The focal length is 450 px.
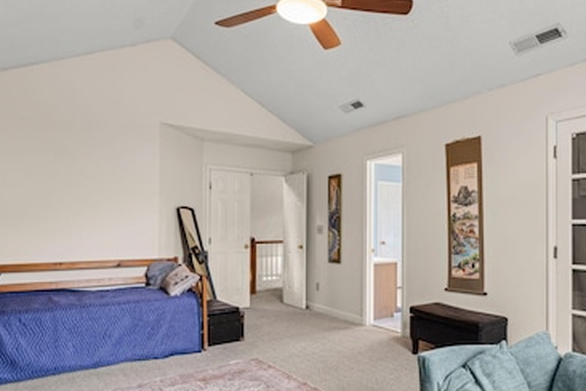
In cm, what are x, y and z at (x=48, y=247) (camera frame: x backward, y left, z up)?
(-508, 251, -57)

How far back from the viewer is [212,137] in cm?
618

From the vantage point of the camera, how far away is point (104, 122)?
17.6 ft

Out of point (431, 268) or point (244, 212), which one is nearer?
point (431, 268)

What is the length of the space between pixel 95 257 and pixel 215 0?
9.77 feet

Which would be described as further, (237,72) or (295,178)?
(295,178)

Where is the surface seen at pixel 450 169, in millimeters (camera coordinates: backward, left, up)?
(-4261, -1571, 255)

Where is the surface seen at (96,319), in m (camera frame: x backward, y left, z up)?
(-4.06, 1.65, -1.08)

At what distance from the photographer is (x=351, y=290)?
556cm

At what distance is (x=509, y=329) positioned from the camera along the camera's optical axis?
3570mm

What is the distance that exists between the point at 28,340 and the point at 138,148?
2.40 m

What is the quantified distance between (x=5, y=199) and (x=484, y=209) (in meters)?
4.76

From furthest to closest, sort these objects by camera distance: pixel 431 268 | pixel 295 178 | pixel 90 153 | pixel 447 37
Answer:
pixel 295 178 → pixel 90 153 → pixel 431 268 → pixel 447 37

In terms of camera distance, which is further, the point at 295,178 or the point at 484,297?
the point at 295,178

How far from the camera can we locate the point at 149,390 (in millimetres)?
3350

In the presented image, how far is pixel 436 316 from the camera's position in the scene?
12.4 feet

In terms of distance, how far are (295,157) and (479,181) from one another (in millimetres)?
3515

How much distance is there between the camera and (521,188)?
358 centimetres

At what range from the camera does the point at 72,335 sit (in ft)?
13.0

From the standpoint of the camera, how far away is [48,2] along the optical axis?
12.6ft

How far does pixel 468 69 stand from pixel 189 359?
3.57 m

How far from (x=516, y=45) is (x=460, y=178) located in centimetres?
130

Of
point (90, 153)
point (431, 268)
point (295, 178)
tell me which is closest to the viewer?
point (431, 268)
